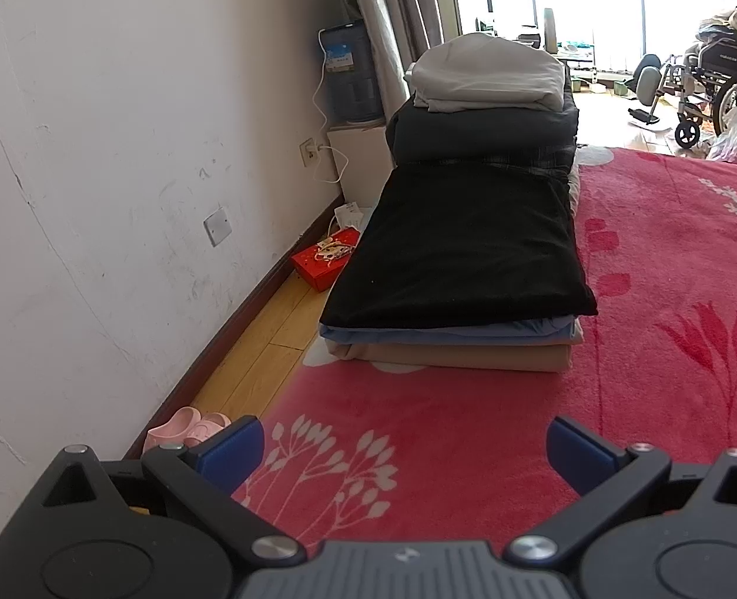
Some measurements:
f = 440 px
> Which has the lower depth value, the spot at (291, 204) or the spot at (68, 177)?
The spot at (68, 177)
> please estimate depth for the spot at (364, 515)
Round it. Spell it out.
Thirty-two centimetres
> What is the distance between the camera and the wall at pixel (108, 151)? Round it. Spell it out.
Ninety centimetres
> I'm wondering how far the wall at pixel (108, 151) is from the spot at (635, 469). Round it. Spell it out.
One hundred sixteen centimetres
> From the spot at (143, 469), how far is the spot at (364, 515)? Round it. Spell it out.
Twenty-seven centimetres
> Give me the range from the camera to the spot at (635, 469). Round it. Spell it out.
Eight centimetres
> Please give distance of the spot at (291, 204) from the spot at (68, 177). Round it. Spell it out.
Eighty-eight centimetres
